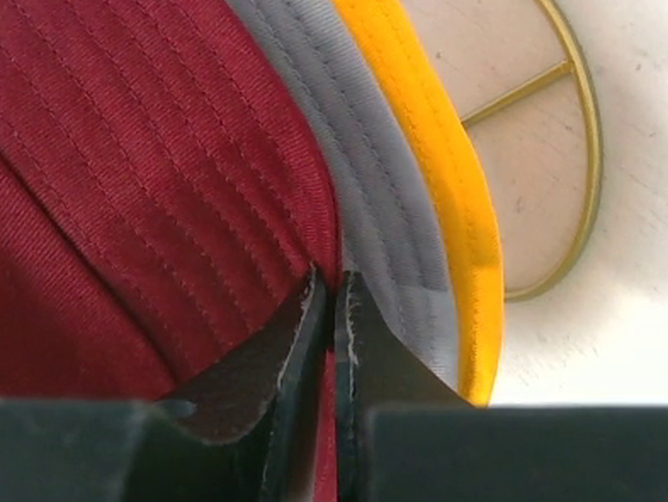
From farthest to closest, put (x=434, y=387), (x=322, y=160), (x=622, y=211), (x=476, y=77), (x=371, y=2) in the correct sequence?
(x=476, y=77)
(x=622, y=211)
(x=322, y=160)
(x=371, y=2)
(x=434, y=387)

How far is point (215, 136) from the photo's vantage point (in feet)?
0.478

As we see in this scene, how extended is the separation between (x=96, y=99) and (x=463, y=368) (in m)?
0.103

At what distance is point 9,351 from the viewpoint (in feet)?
0.544

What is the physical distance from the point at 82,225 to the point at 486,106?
155mm

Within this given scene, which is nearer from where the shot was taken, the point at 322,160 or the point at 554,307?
the point at 322,160

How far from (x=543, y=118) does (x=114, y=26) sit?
0.144 metres

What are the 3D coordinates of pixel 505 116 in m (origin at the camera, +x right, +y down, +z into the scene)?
(0.064, -0.050, 0.241)

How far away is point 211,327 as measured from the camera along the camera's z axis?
0.159m

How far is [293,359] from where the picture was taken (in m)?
0.094

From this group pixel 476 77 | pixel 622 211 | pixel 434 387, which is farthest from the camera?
pixel 476 77

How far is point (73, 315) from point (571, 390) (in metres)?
0.183

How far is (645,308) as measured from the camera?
210 millimetres

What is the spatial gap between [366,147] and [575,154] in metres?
0.110

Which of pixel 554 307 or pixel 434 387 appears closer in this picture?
pixel 434 387

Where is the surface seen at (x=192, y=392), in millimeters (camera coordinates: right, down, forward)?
(-17, 17, 82)

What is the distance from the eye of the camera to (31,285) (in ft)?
0.525

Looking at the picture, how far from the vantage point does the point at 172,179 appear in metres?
0.151

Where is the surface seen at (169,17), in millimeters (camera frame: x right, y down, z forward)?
(-35, -50, 142)

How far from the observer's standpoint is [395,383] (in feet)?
0.280

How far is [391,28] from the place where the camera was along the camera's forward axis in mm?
123

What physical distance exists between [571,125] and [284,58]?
0.120m

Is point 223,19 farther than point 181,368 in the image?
No
